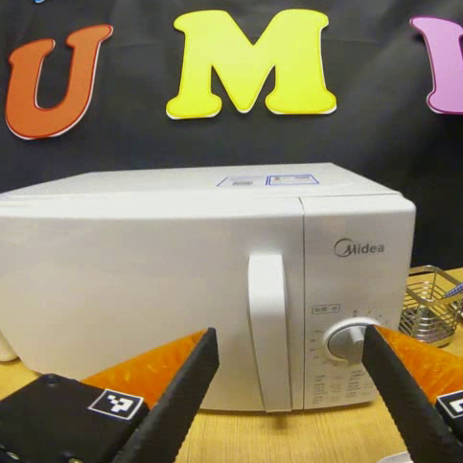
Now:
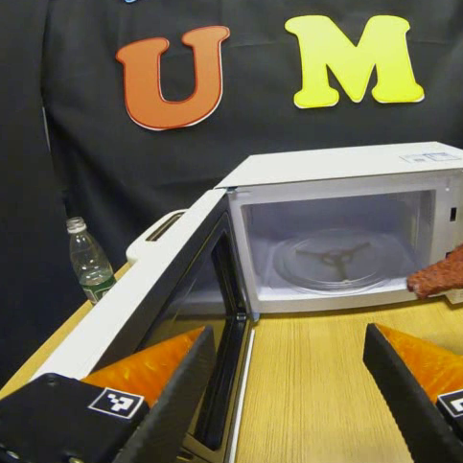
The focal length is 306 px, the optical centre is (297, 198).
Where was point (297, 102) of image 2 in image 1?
[170, 111]
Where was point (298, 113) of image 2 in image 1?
[172, 124]
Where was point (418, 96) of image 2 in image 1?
[328, 106]
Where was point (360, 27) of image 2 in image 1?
[264, 22]
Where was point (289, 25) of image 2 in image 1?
[179, 22]
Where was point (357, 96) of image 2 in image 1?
[245, 105]
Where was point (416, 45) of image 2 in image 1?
[334, 44]
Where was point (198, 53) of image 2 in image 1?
[77, 54]
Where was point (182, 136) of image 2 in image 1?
[48, 147]
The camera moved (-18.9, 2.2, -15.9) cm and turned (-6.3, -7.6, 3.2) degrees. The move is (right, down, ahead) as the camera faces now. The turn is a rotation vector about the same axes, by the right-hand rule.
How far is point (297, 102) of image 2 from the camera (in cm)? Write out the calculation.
Match in image 1: (170, 111)
Lens distortion: too large to triangulate
Depth ~ 71.0 cm
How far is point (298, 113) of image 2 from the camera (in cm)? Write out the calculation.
Match in image 1: (172, 124)
Lens distortion: too large to triangulate
Depth ~ 71.6 cm
